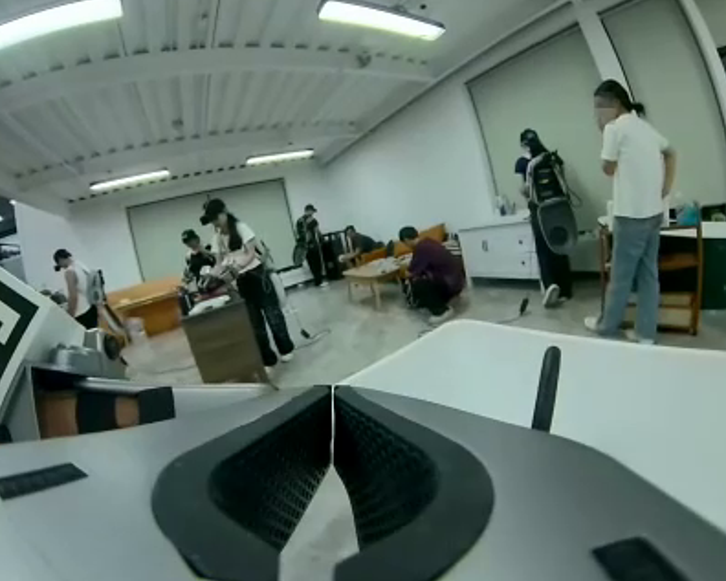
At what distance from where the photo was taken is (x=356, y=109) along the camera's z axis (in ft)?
11.93

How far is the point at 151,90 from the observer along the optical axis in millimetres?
1794

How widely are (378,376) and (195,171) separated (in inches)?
194.16

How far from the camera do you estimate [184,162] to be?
146.46 inches

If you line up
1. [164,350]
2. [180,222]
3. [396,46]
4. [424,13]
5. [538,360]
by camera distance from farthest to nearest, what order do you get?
[180,222], [164,350], [396,46], [424,13], [538,360]

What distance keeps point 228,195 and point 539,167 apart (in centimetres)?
484.7

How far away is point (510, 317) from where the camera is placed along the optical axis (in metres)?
2.27

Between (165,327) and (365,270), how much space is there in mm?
3668

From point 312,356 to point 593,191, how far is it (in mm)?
3209

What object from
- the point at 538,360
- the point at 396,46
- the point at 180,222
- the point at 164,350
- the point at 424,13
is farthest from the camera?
the point at 180,222

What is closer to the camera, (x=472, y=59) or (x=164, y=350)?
(x=472, y=59)

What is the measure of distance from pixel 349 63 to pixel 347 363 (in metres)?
2.87

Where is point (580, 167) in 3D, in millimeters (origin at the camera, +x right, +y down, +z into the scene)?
(2252, -1165, 2274)

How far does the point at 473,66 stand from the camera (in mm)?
2598

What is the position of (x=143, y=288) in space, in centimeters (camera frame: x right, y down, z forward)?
(-390.7, 8.1, 413.2)

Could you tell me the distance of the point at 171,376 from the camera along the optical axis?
2489 mm

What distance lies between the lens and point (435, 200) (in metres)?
3.80

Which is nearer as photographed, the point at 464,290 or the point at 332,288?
the point at 464,290

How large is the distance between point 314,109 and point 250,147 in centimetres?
131.3

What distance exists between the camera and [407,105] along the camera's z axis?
11.616 ft

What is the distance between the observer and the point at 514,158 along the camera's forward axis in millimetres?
2797

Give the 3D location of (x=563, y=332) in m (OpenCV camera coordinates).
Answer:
(1.451, 0.340, 1.808)

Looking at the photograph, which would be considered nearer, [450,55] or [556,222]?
[556,222]
